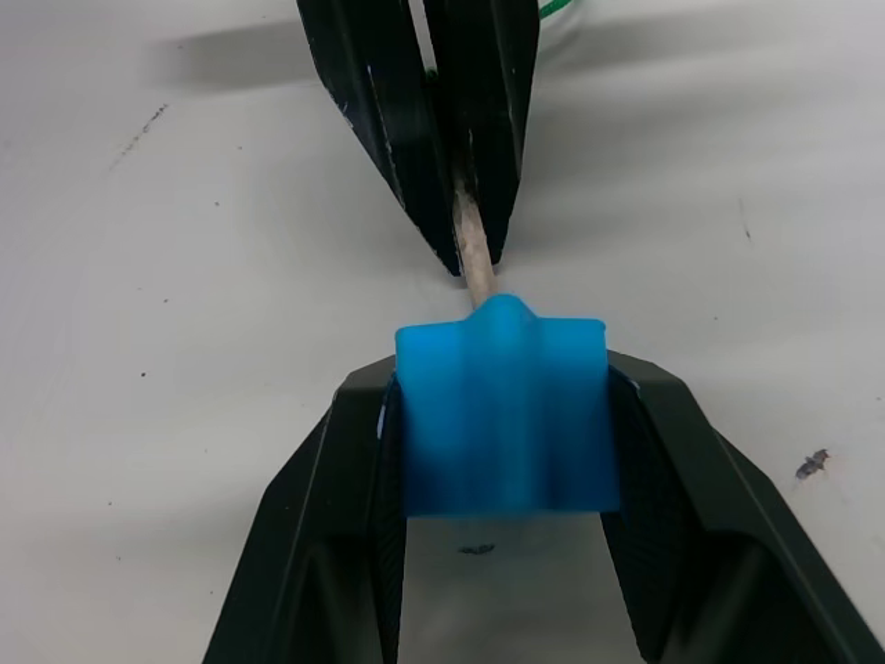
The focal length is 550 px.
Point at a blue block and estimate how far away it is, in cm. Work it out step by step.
Pixel: (505, 417)
Endpoints: (499, 295), (512, 513)
Apparent span = sqrt((512 - 499)**2 + (513 - 295)**2) = 218 px
Real span ~ 3.0 cm
Distance = focal length * real span / apparent span = 550 * 3.0 / 218 = 7.6 cm
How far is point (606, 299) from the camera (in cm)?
10.5
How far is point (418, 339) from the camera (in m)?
0.08
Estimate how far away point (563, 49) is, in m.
0.13
